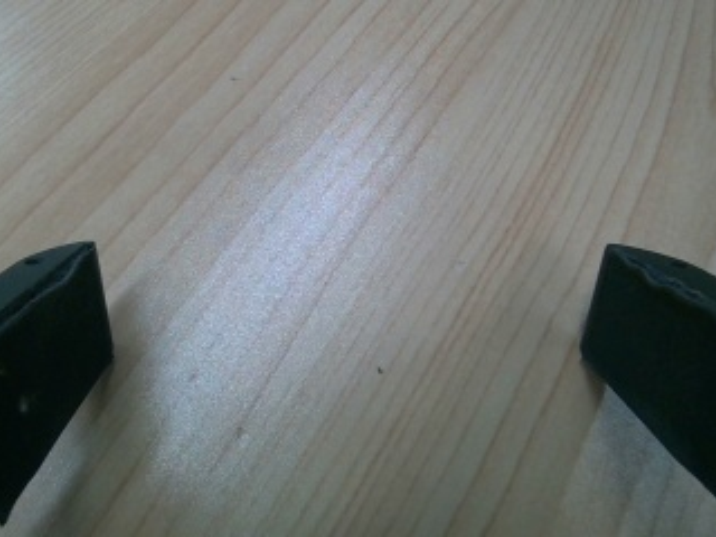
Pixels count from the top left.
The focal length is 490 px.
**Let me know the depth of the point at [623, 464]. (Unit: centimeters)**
approx. 9.4 centimetres

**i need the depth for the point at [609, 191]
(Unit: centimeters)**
approx. 11.7 centimetres

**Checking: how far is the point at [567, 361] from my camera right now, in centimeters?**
approx. 10.0 centimetres

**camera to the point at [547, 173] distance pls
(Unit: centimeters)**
approx. 11.7 centimetres

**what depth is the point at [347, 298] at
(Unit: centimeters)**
approx. 10.1 centimetres

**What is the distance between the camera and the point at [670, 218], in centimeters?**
approx. 11.6 centimetres

